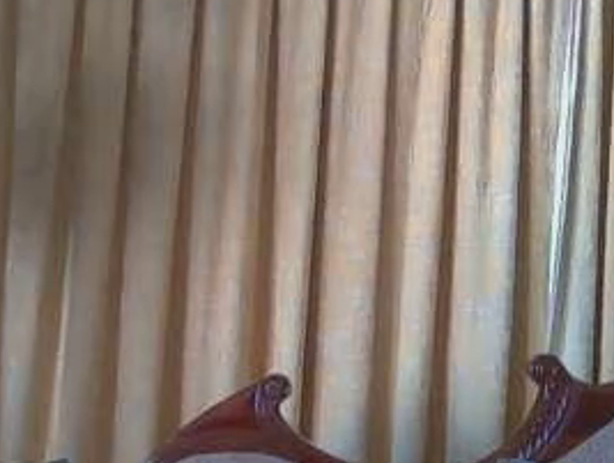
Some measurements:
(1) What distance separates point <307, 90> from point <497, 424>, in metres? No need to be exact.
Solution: 1.0 meters
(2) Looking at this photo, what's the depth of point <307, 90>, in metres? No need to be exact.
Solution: 2.5 meters
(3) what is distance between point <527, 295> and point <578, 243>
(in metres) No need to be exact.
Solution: 0.2 meters
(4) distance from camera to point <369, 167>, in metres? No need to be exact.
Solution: 2.5 meters
